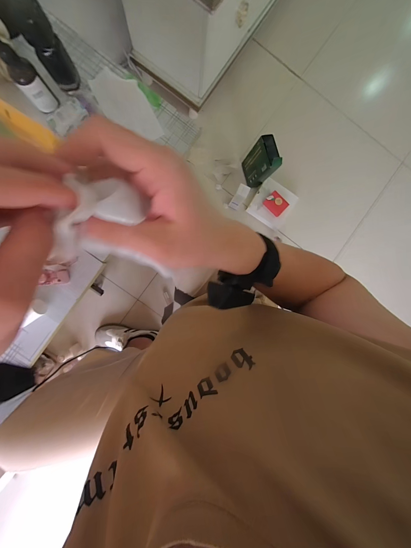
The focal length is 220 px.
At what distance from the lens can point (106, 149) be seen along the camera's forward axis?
13.3 cm

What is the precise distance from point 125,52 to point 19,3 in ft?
2.38

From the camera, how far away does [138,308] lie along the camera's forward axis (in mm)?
945

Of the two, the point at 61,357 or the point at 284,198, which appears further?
the point at 284,198

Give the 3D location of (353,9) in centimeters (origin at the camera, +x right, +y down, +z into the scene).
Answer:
(81.5, -145.7, 121.2)

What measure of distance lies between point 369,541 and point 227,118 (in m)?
1.15

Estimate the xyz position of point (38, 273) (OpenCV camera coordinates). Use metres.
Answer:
(-0.093, 0.000, 0.122)

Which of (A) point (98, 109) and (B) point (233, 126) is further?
(B) point (233, 126)

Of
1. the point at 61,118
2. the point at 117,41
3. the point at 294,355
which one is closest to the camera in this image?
the point at 294,355

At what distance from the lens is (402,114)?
1.18m

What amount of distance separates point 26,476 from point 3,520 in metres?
0.12

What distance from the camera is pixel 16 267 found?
0.11m

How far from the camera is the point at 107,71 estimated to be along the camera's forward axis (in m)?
0.36

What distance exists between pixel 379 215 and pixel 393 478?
1.61 meters

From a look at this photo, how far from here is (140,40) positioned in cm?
75.1

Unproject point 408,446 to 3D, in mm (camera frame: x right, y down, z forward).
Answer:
(127, 108, 138)

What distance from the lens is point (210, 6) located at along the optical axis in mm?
508

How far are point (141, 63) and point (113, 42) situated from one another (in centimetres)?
10.3

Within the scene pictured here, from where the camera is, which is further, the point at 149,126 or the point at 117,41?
the point at 117,41

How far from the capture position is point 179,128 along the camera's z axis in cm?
40.0

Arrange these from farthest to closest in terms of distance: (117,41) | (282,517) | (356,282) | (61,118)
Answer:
1. (117,41)
2. (61,118)
3. (356,282)
4. (282,517)

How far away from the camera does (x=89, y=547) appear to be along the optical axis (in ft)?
0.61
